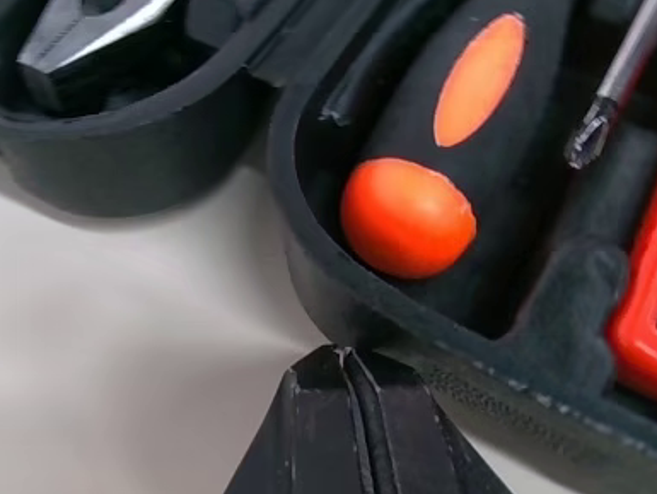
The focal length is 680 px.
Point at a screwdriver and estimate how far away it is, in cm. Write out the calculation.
Location: (454, 132)
Edges: (416, 59), (539, 122)
Size in pixels = √((539 - 416)² + (122 - 59)²) = 138 px
Actual size ≈ 2.3 cm
Distance = focal length × actual size / size in pixels = 680 × 2.3 / 138 = 11.3 cm
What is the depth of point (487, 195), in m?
0.105
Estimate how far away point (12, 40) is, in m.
0.107
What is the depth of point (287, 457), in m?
0.068
